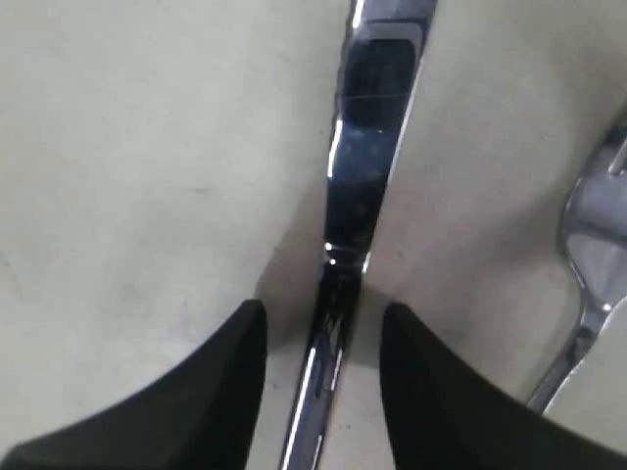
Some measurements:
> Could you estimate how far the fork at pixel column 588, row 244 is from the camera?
approx. 10.9 cm
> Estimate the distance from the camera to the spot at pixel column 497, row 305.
approx. 11.6 cm
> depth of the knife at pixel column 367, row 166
approx. 11.1 cm
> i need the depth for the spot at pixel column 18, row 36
approx. 11.2 cm
